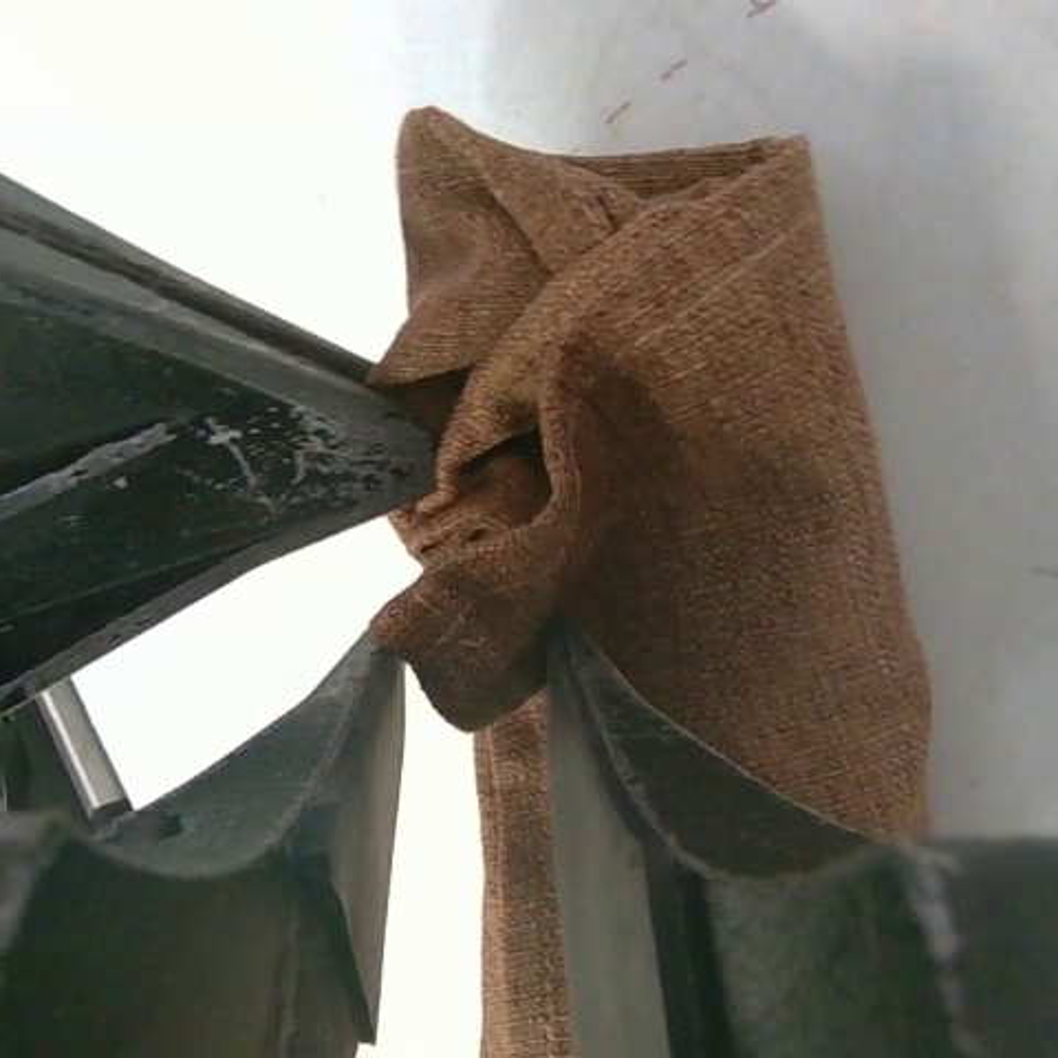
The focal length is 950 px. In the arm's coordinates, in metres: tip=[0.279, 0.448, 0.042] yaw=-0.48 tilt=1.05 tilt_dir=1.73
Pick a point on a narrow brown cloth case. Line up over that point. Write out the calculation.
Narrow brown cloth case: at (622, 358)
Spot straight below the gripper: (585, 612)
Gap right in the picture ≈ 0.035 m
Gap up in the picture ≈ 0.042 m
Picture right, in the arm's axes = (cos(yaw), sin(yaw)) = (cos(-0.48), sin(-0.48)) = (0.887, -0.462)
Picture up, in the arm's axes = (-sin(yaw), cos(yaw)) = (0.462, 0.887)
Move = gap right * picture right + gap up * picture up = 0.035 * (0.887, -0.462) + 0.042 * (0.462, 0.887) = (0.050, 0.021) m
New position = tip + move = (0.279, 0.448) + (0.050, 0.021) = (0.329, 0.469) m
Length of the move = sqrt(0.050^2 + 0.021^2) = 0.054 m
Lined up before the move (within 0.02 m)? 0.054 >= 0.02, so no
